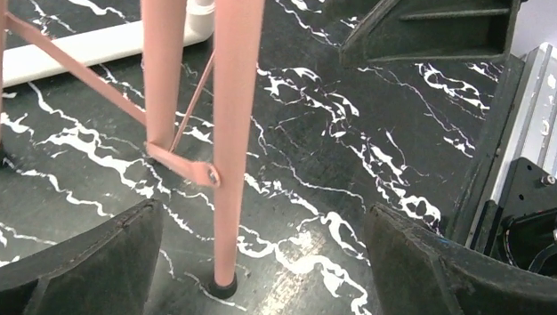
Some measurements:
Work out which of pixel (165, 258) and pixel (343, 130) is closer to the camera. Reply in plain English.
Answer: Of pixel (165, 258) and pixel (343, 130), the lower depth value goes to pixel (165, 258).
Does the camera see pixel (327, 297) at a greater distance than pixel (254, 21)? (yes/no)
Answer: yes
Does pixel (492, 96) lie farther from the camera than pixel (477, 265)? (yes/no)
Answer: yes
